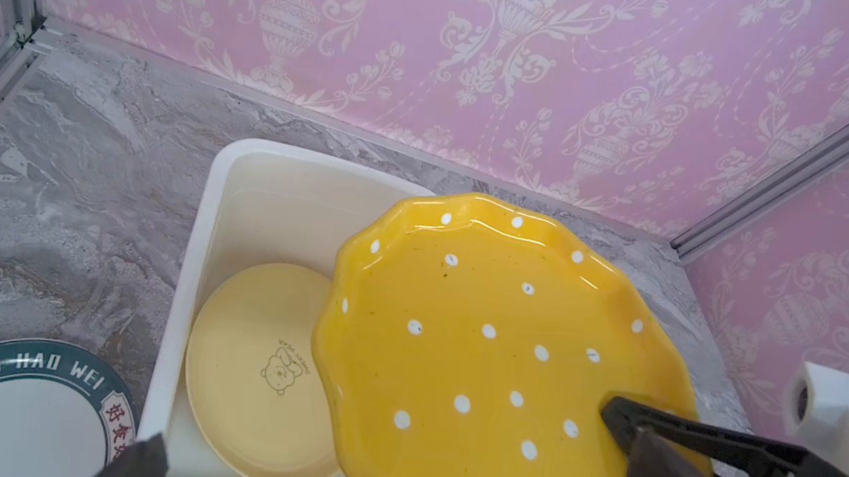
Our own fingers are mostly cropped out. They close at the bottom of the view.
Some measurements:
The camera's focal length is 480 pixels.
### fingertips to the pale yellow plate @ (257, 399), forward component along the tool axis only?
25.7 cm more.

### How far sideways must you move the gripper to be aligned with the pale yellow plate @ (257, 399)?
Approximately 12.6 cm left.

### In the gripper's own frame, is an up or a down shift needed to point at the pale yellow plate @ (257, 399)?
Go down.

